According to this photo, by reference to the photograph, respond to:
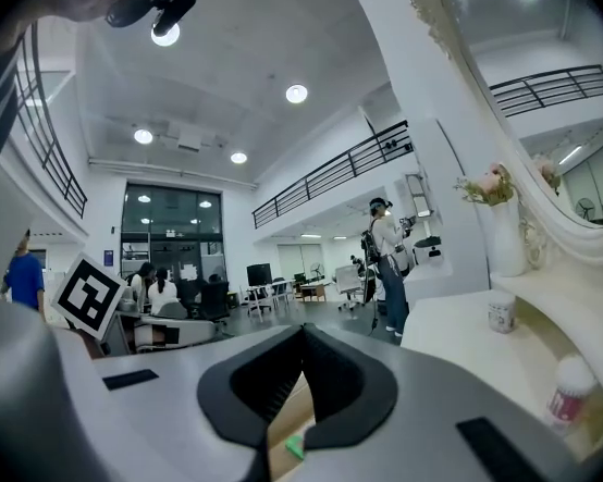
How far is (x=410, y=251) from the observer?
2417mm

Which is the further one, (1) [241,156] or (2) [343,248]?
(2) [343,248]

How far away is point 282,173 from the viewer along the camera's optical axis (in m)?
5.294

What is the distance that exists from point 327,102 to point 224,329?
571.5 cm

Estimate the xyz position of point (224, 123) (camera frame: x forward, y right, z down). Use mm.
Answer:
(3746, -2106, -3233)

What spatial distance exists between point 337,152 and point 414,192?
280.3 centimetres

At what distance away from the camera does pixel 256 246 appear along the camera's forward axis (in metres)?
5.816

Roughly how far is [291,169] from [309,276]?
4.029 metres

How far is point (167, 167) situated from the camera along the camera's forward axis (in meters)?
4.153

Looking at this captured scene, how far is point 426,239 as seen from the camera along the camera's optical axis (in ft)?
6.440

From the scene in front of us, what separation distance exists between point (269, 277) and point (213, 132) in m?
4.343

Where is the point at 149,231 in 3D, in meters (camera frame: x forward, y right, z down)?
(3.743, -4.339, -0.294)

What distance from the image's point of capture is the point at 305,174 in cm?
463.9

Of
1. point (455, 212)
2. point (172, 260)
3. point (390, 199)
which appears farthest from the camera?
point (172, 260)

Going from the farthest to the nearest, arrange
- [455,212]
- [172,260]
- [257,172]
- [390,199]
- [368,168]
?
[257,172] > [172,260] > [368,168] > [390,199] > [455,212]

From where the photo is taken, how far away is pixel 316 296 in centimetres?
420.1

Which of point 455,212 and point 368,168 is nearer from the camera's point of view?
point 455,212

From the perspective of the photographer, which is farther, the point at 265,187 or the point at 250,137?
the point at 265,187

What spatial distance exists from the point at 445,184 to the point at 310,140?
15.320 feet

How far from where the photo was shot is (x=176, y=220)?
4.348m

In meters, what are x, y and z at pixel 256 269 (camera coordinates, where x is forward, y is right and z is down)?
(3.328, -0.938, 0.587)

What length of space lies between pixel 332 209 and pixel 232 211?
353.8 centimetres

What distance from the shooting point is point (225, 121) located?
3.690 meters
